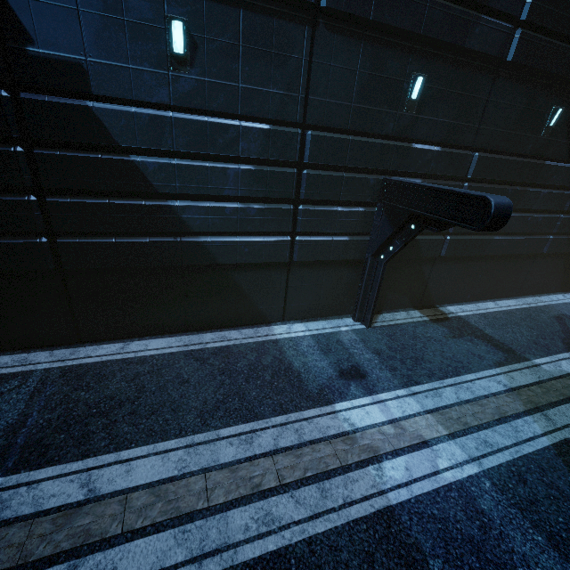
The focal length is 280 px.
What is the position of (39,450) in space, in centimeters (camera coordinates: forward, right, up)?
(525, -452, -304)

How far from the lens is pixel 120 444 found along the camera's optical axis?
548 cm

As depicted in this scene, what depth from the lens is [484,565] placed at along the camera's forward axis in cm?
431

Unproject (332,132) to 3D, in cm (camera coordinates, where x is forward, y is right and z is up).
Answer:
(792, 132, 425)

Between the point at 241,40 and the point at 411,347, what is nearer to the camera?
the point at 241,40

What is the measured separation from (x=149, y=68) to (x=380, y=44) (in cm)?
560

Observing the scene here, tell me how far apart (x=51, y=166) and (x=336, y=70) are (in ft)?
22.6

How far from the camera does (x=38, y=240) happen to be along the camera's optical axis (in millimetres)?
6449

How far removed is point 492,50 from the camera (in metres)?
7.96

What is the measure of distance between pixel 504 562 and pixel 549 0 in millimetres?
13216

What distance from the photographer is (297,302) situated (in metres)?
9.76

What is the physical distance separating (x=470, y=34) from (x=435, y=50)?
3.10 ft

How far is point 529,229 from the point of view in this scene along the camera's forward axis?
1172 cm

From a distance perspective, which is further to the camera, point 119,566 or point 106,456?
point 106,456

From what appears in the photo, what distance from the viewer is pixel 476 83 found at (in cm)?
845

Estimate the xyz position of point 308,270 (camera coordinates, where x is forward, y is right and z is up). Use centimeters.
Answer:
(935, 77, 48)

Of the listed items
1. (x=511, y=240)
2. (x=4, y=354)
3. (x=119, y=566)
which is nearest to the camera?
(x=119, y=566)

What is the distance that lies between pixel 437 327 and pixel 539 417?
3.95 m

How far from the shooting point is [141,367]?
7375 millimetres

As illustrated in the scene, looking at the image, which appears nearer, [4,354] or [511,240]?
[4,354]

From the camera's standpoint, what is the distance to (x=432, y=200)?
695cm

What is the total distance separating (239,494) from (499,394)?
7165 mm

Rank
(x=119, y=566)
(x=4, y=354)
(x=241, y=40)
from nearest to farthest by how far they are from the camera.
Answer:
(x=119, y=566) → (x=241, y=40) → (x=4, y=354)
